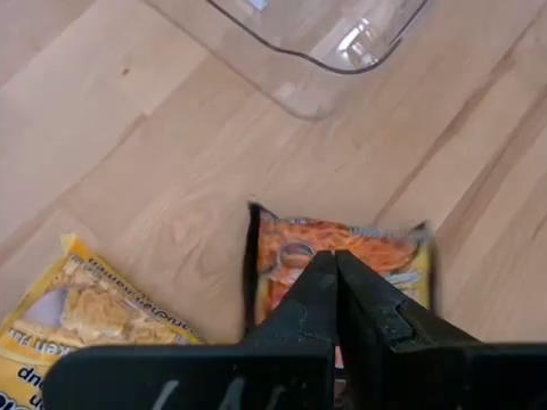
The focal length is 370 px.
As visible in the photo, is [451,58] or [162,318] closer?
[162,318]

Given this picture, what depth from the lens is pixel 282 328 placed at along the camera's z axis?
62mm

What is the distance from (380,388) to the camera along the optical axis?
0.202 feet

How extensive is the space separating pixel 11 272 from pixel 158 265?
102mm

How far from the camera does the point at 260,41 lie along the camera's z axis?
30.7 cm

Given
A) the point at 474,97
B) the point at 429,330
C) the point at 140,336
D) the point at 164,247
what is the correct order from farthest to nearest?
1. the point at 474,97
2. the point at 164,247
3. the point at 140,336
4. the point at 429,330

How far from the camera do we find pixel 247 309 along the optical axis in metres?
0.28

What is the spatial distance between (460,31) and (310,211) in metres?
0.21

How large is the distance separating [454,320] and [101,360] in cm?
31.2

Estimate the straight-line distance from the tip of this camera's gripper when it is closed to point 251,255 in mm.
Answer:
182

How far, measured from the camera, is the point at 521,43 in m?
0.32

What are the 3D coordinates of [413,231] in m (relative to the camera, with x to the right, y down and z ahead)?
(0.114, 0.022, 0.293)

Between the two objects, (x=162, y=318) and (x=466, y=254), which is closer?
(x=162, y=318)

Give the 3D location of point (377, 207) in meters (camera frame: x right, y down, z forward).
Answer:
(0.085, 0.002, 0.296)

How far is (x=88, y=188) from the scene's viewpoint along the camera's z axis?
28.6 centimetres

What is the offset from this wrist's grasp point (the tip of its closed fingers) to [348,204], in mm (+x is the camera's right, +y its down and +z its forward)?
(42, -21, 187)

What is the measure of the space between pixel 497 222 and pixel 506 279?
49mm

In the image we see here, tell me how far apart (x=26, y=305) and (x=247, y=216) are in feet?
0.51

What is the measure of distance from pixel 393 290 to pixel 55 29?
1.094ft

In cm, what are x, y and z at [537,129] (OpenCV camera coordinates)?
(23.7, -6.8, 31.2)

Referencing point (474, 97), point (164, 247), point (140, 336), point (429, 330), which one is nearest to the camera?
point (429, 330)

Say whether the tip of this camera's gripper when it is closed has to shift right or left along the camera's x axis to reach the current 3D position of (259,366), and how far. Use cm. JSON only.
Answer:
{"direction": "left", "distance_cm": 2.0}

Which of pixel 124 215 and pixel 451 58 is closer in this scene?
pixel 124 215

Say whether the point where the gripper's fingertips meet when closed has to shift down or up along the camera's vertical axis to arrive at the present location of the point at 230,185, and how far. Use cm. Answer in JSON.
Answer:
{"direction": "up", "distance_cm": 3.6}

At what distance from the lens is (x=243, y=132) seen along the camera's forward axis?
11.71 inches

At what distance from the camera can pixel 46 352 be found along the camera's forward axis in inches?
9.48

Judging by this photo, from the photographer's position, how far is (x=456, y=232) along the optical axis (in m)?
0.30
